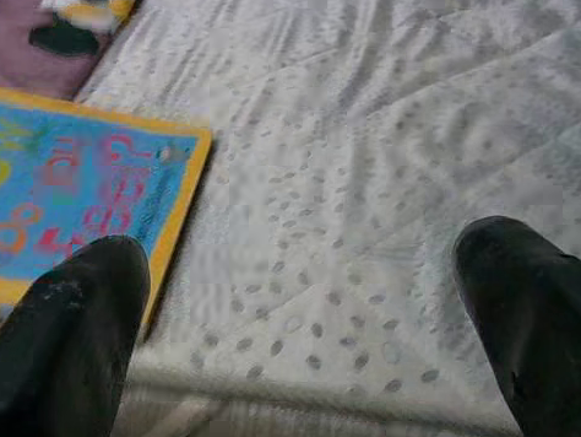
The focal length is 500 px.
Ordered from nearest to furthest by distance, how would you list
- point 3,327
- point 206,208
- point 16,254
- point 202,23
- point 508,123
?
point 3,327, point 16,254, point 206,208, point 508,123, point 202,23

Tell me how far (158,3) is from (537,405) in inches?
21.34

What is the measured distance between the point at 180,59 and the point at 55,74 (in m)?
0.105

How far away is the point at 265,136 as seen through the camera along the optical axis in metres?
0.361

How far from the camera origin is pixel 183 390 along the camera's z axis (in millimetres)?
233

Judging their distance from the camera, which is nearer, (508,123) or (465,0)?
(508,123)

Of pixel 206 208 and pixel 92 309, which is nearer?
pixel 92 309

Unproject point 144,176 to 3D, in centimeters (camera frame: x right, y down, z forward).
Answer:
(-9.5, -2.7, 31.8)

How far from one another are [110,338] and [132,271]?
0.056 feet

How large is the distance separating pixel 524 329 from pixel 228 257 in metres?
0.221

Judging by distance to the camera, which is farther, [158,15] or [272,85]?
[158,15]

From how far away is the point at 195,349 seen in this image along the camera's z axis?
0.246m

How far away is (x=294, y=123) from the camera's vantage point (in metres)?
0.371

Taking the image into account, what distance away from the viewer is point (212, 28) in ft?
1.571

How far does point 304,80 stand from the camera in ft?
1.354

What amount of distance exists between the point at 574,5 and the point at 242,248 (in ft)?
1.448

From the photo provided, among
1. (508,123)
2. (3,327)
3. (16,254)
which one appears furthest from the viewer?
(508,123)

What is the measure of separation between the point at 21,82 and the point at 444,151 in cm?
32.0

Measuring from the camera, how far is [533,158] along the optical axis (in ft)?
1.121

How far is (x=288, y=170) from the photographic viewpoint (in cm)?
33.6

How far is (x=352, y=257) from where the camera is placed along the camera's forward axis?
0.284 m

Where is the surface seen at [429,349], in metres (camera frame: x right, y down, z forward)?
(0.068, 0.064, 0.245)

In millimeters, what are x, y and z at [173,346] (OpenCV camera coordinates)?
(-59, 65, 248)
